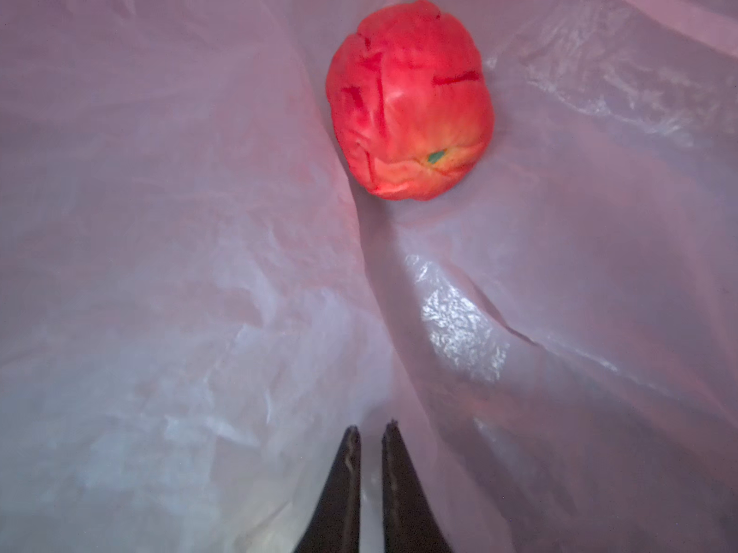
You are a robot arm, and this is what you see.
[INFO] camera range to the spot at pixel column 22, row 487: 0.149 metres.
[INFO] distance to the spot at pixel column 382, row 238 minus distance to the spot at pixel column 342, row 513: 0.085 metres.
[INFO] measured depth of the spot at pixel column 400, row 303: 0.144 metres.
